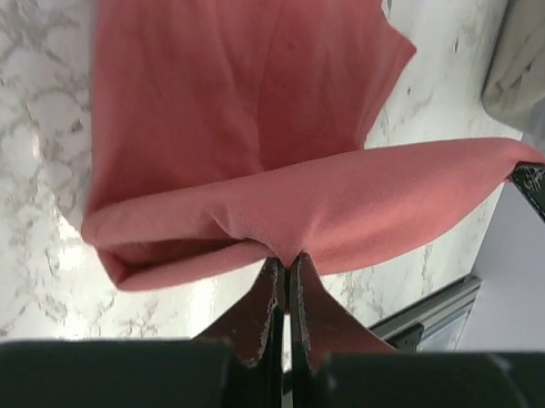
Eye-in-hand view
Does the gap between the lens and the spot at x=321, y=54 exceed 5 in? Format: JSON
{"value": true}
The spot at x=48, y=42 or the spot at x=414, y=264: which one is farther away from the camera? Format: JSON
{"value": "spot at x=414, y=264"}
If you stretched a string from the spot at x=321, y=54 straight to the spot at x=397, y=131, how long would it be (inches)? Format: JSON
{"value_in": 6}
